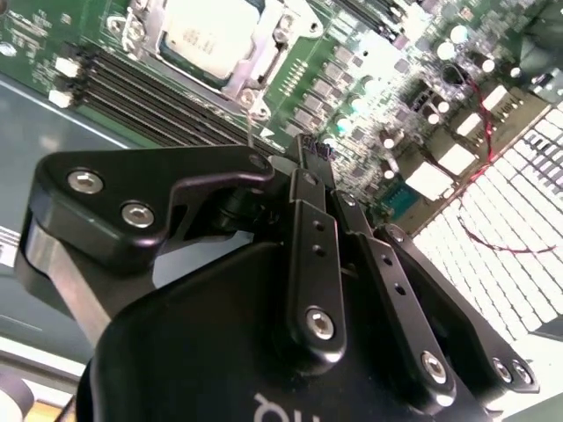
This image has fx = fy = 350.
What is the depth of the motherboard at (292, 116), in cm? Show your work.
Real span ≈ 25.8 cm
Opposite edges: (86, 116), (540, 116)
Apparent span = 540 - 86 = 454 px
Distance = focal length × real span / apparent span = 350 × 25.8 / 454 = 19.9 cm
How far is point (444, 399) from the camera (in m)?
0.067
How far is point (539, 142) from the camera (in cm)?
16.6
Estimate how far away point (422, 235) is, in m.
0.211
